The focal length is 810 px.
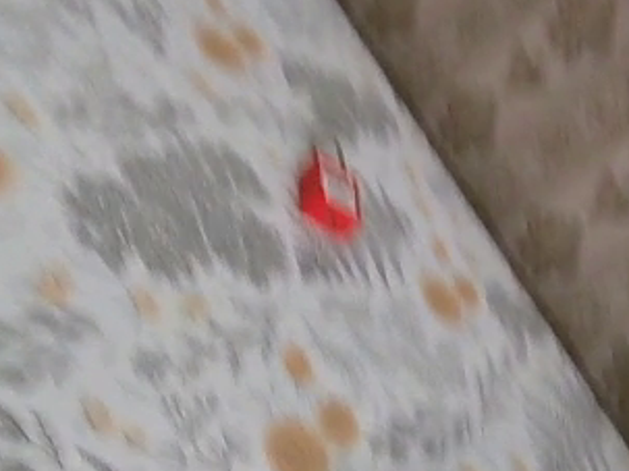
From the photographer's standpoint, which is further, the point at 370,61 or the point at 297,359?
the point at 370,61

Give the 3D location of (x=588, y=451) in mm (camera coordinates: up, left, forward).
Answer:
(-165, -210, 597)

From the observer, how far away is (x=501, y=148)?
0.747 meters

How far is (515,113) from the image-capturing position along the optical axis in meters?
0.736

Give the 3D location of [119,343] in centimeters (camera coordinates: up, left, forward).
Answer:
(-4.9, 8.8, 37.2)

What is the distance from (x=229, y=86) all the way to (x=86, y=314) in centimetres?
24.1

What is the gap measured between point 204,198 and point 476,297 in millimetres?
251

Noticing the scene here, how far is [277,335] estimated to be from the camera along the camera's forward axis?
1.459 ft

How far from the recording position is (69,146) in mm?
426

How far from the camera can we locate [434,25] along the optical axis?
778 millimetres

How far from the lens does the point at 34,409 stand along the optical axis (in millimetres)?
325

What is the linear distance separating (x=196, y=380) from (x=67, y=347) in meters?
0.065

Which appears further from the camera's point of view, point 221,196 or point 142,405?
point 221,196

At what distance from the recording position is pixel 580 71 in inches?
27.42

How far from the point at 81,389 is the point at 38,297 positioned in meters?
0.045

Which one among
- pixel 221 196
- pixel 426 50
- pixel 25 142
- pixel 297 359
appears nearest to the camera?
pixel 25 142

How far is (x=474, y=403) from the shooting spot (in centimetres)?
53.3

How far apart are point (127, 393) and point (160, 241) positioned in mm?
96

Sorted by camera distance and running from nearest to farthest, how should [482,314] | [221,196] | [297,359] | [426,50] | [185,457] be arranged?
[185,457] → [297,359] → [221,196] → [482,314] → [426,50]

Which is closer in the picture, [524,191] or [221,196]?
[221,196]

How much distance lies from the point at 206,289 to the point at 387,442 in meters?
0.134

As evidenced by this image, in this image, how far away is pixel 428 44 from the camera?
0.784 meters

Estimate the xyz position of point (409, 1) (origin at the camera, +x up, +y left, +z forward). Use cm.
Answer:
(22.7, -9.4, 79.3)
